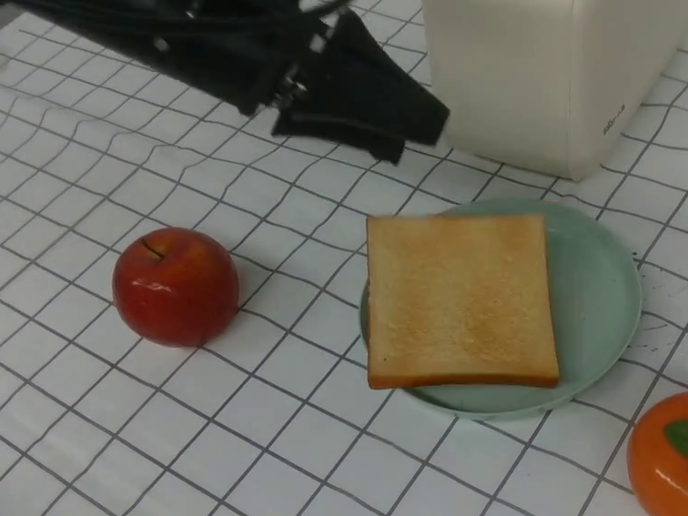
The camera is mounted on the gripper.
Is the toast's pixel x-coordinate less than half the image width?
no

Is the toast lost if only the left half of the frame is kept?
yes

